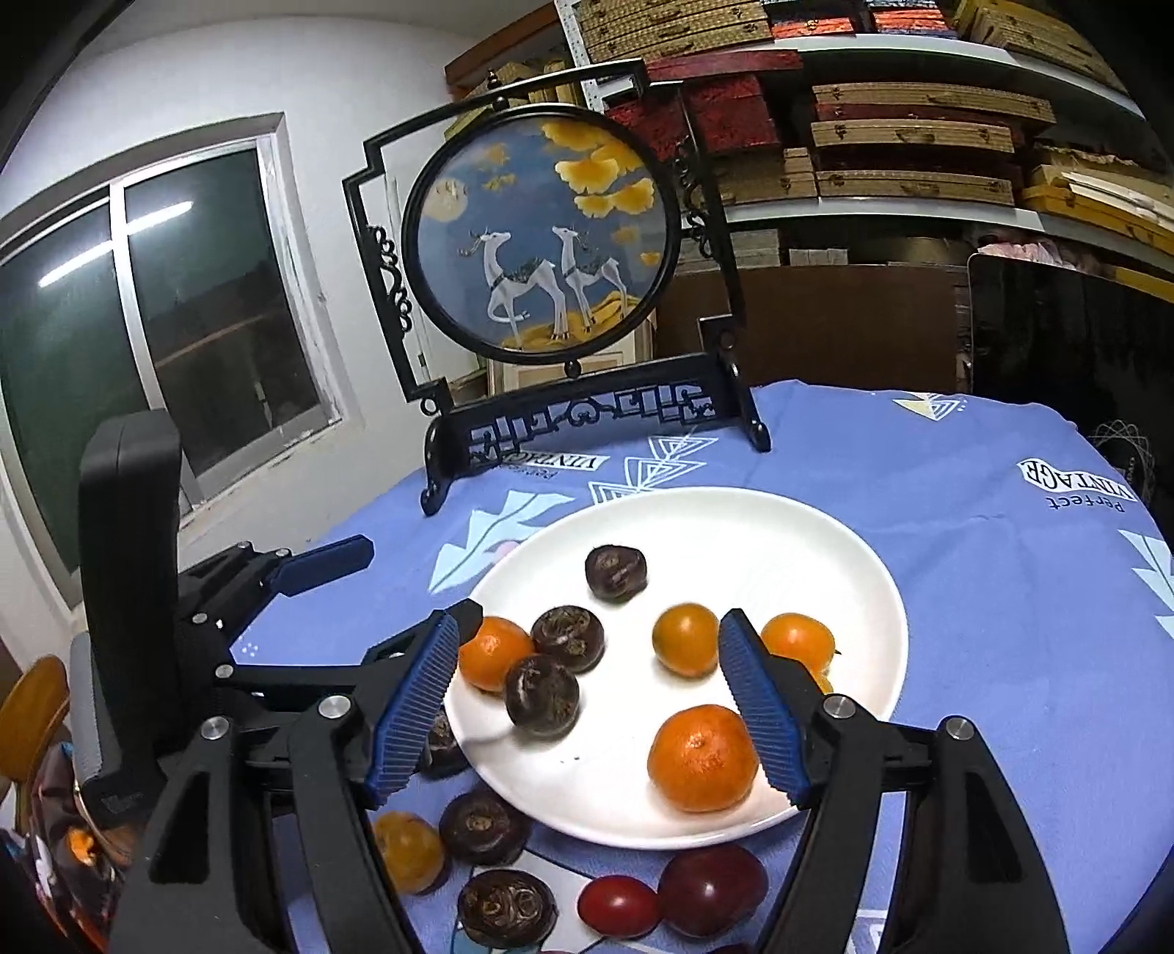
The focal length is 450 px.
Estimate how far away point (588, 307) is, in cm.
45.6
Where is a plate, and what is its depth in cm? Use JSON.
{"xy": [723, 548], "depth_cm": 30.4}
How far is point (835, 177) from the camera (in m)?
0.746
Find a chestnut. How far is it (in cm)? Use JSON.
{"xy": [569, 634], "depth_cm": 23.8}
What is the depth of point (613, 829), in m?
0.144
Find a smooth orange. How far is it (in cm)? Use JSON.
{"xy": [703, 759], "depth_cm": 14.4}
